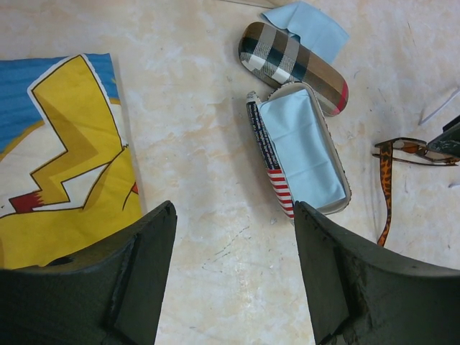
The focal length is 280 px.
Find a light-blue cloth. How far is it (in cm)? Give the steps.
Position in the image: (291, 123)
Endpoints: (282, 97), (322, 205)
Size in the image = sqrt((322 - 282)^2 + (205 - 97)^2) = 115 px
Physical size: about 13.5 cm
Depth = focal length * physical size / size in the image = 280 * 13.5 / 115 = 32.9 cm
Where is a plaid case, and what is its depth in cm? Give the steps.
Position in the image: (270, 54)
Endpoints: (243, 36), (345, 104)
Size in the image = sqrt((345 - 243)^2 + (104 - 36)^2) = 123 px
Physical size: about 15.3 cm
Depth = focal length * physical size / size in the image = 280 * 15.3 / 123 = 34.8 cm
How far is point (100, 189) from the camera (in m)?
0.249
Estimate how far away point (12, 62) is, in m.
0.237
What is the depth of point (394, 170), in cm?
41.6
